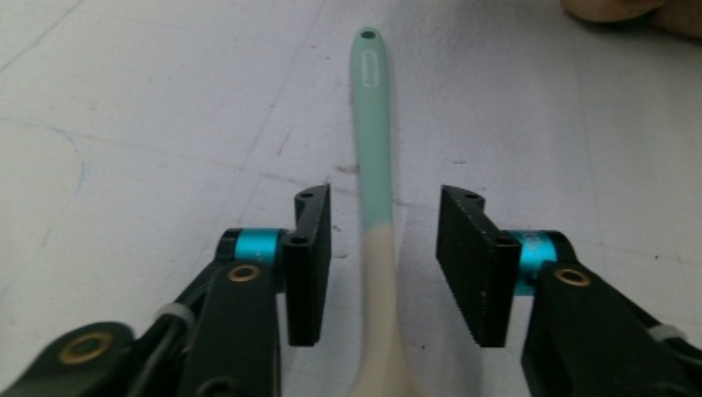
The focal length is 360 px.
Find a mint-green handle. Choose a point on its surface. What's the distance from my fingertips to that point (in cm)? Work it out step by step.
Where the fingertips would meet: pixel (381, 222), depth ≈ 11.4 cm
Mint-green handle: pixel (370, 60), depth ≈ 15.6 cm
Ahead = object depth - fingertip depth = 15.6 - 11.4 = 4.2 cm
Right of the fingertips ≈ -0.1 cm
Down from the fingertips ≈ -6.8 cm
Distance = √(ahead² + right² + down²) = √(4.2² + (-0.1)² + (-6.8)²) = 8.0 cm
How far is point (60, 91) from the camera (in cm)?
15.3
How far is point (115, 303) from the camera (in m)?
0.11
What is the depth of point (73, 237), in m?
0.12
